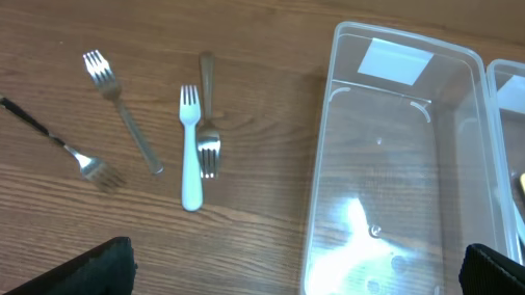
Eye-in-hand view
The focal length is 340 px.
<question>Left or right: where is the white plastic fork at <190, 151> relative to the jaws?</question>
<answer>Left</answer>
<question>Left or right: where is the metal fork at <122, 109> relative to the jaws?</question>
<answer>Left</answer>
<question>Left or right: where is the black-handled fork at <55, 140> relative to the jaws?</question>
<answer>Left</answer>
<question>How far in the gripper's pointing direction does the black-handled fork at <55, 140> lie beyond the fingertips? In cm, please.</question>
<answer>26.5 cm</answer>
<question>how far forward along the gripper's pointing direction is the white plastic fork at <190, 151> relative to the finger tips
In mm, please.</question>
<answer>273 mm</answer>
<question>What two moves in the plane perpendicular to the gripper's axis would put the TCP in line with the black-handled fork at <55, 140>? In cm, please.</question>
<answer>27.5 cm left and 9.9 cm down</answer>
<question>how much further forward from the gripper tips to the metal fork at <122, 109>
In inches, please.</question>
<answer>12.3 in</answer>
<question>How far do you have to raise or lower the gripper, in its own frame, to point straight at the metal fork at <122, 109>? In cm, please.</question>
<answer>7.9 cm down</answer>
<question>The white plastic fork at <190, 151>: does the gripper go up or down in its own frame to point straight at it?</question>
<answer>Down</answer>
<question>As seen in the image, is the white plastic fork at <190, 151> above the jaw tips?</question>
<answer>Yes</answer>
